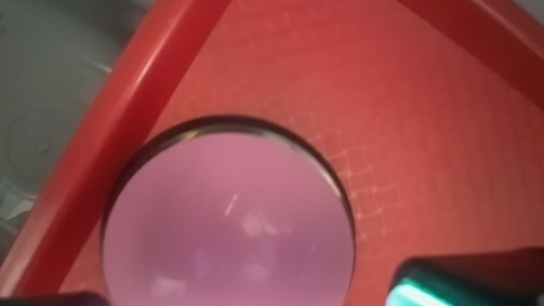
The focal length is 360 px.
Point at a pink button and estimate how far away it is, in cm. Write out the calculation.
Pixel: (227, 269)
Edges: (102, 247), (354, 247)
Size in pixels = 354 − 102 = 252 px
Actual size ≈ 6.9 cm
Distance from the camera = focal length × actual size / size in pixels = 360 × 6.9 / 252 = 9.9 cm
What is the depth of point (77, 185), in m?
0.11
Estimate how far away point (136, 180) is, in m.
0.10
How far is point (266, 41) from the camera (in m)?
0.12
